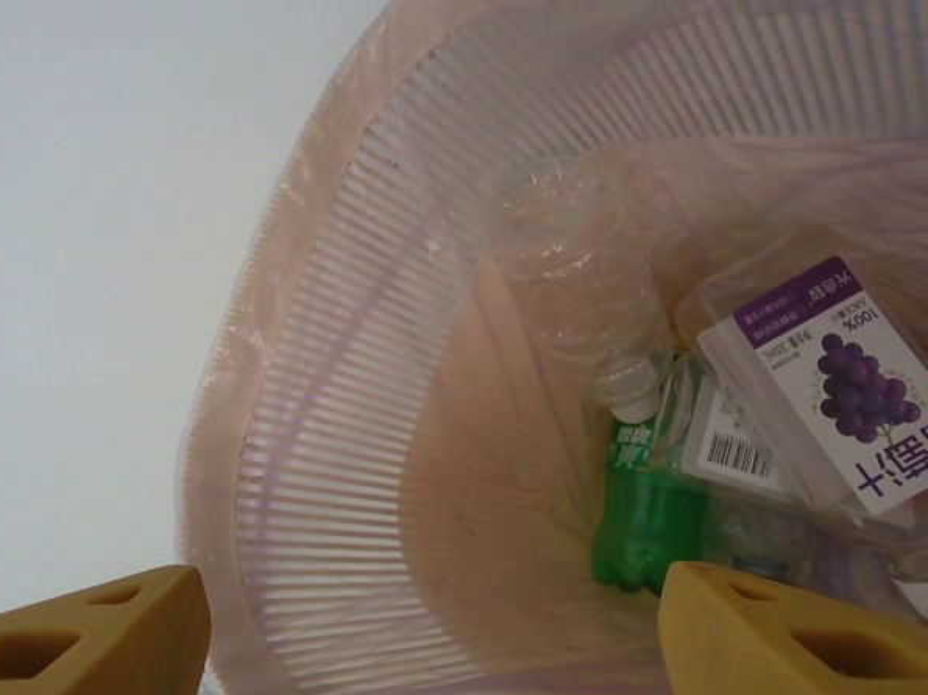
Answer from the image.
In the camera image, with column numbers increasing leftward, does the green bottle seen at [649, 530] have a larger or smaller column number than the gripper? Smaller
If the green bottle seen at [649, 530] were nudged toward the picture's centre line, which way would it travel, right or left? Left
